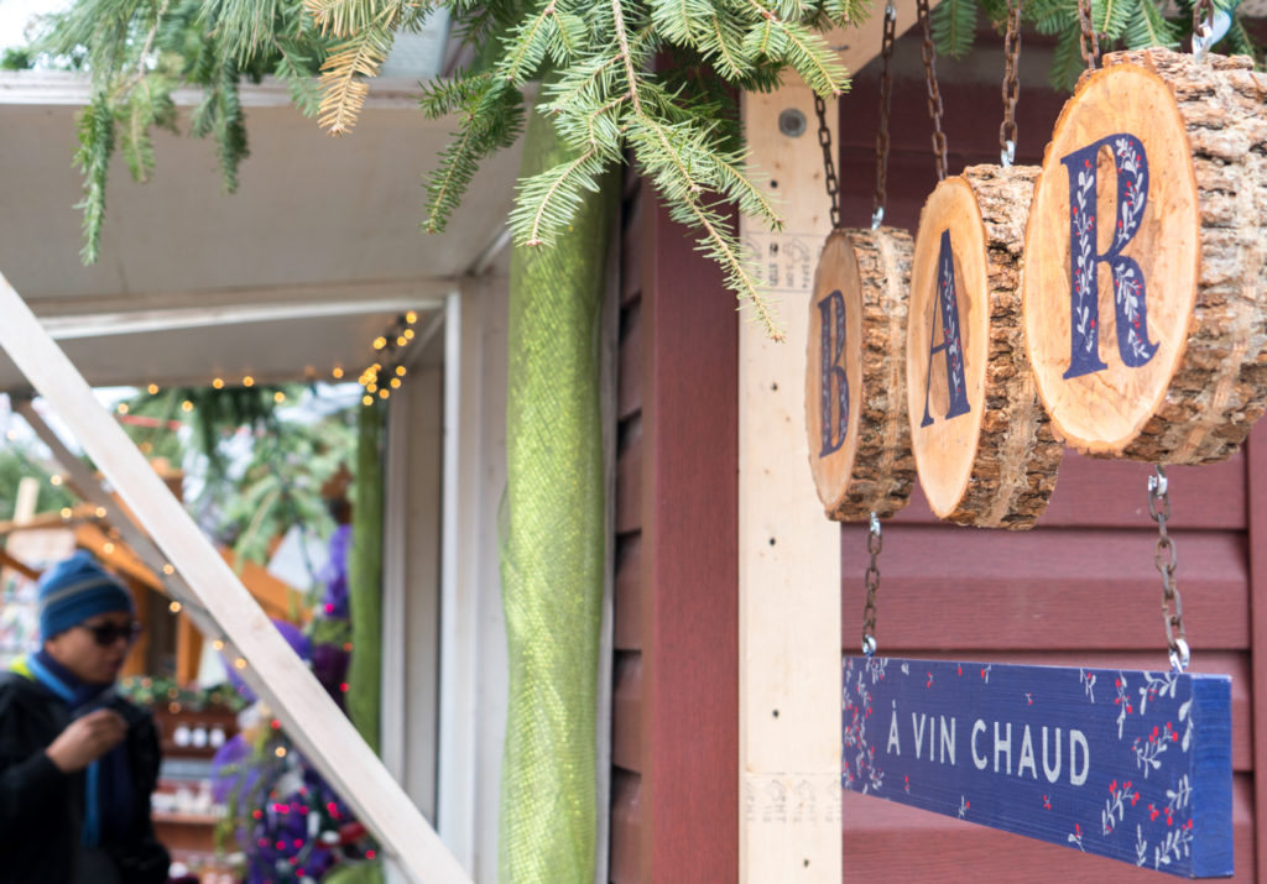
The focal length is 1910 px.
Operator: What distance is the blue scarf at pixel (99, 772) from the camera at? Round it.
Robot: It's 4.72 m away.
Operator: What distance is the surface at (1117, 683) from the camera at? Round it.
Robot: It's 2.22 m away.
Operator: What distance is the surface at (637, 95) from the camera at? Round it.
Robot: It's 2.58 m away.
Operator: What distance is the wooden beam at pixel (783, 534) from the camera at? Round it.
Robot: It's 3.07 m away.
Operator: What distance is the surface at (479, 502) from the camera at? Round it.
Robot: It's 4.45 m away.
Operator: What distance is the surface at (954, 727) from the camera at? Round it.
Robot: It's 2.48 m away.
